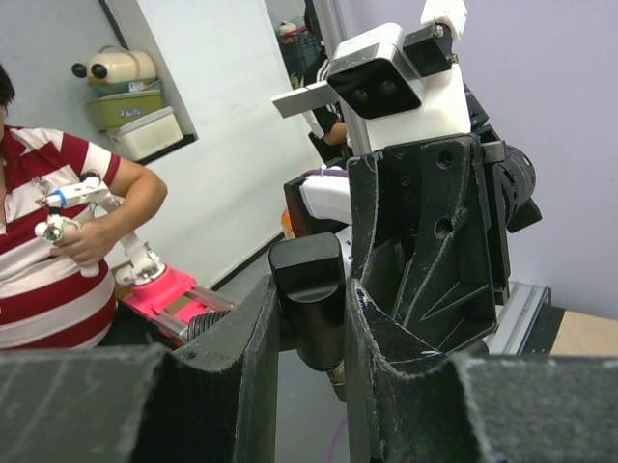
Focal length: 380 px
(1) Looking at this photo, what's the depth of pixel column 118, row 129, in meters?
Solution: ~2.046 meters
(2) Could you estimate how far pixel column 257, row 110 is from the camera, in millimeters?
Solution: ~2559 millimeters
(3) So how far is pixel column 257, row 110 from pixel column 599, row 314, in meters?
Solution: ~2.337 meters
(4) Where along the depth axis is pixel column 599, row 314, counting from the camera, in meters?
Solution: ~0.631 meters
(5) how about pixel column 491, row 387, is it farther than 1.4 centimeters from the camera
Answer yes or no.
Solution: yes
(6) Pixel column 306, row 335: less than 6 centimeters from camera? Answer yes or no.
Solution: no
